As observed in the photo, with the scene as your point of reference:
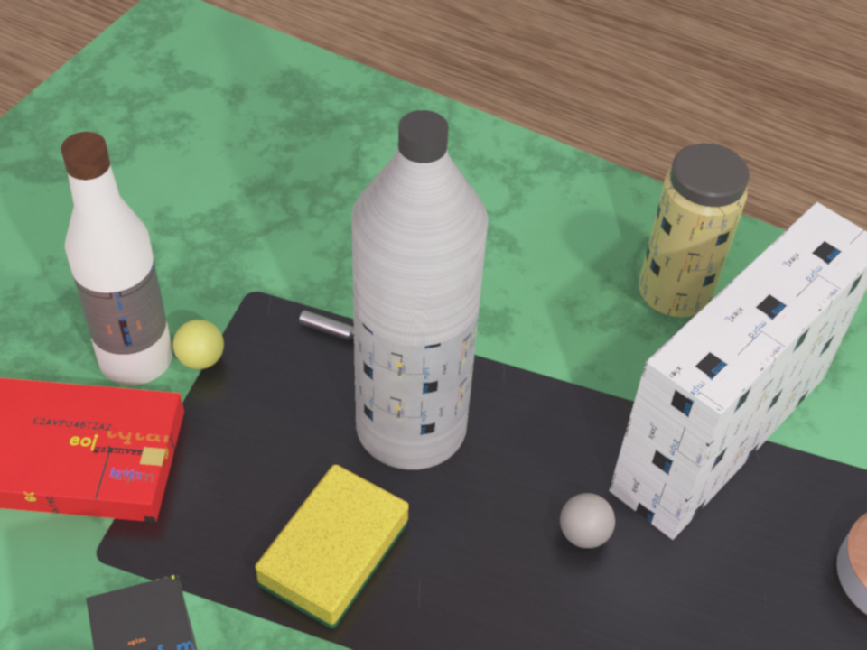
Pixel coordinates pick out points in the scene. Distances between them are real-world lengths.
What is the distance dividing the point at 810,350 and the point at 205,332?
46.3cm

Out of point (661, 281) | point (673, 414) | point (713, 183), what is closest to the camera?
point (673, 414)

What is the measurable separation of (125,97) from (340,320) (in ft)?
1.169

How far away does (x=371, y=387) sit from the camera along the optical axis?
0.881 m

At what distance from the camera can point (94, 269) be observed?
0.877 m

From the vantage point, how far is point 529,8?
2.777 m

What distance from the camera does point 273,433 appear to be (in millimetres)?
960

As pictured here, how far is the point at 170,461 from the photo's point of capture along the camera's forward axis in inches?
36.82

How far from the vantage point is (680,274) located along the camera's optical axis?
1.003 metres

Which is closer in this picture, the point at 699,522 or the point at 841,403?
the point at 699,522

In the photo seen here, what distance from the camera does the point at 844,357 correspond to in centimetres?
103.0

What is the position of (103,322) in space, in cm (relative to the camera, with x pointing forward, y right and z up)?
(92.4, -24.9, 0.2)

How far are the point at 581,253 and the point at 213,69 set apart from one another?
42.5 cm

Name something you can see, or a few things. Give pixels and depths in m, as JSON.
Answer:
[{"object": "bottle", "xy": [113, 269], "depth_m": 0.878}, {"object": "ball", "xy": [198, 344], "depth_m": 0.968}]

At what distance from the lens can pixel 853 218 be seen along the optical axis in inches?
94.29

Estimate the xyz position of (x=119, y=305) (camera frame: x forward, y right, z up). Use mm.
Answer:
(908, -233, 14)

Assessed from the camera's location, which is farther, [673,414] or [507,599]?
[507,599]

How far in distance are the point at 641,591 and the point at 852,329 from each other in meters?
0.325
